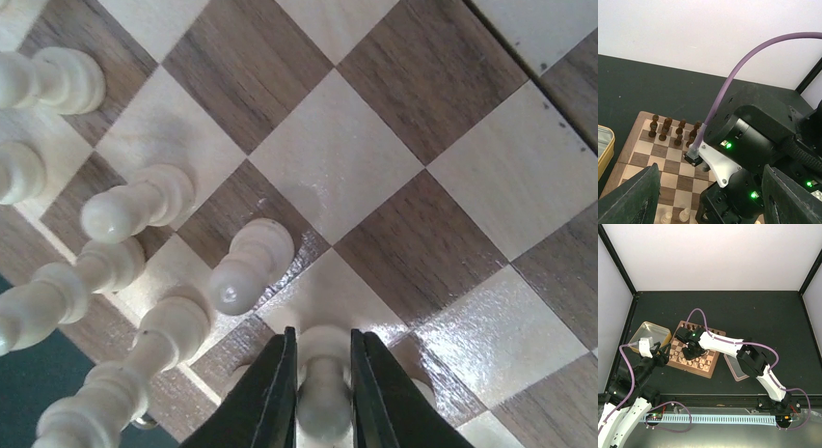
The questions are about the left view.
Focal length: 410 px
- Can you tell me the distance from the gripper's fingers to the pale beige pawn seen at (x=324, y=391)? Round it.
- 1cm.
